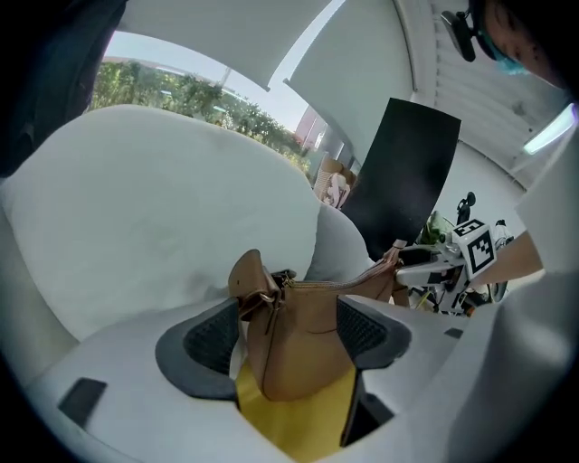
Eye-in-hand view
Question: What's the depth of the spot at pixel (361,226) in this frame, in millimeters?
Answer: Roughly 566 mm from the viewpoint.

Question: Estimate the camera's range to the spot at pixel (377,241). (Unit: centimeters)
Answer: Roughly 52.6 cm from the viewpoint.

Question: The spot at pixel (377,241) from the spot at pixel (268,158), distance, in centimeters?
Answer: ~55.1 cm

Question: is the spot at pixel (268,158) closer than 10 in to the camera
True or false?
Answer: True.

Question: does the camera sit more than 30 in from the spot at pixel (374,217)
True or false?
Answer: False.

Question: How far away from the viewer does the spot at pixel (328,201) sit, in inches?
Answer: Looks like 27.2 in.

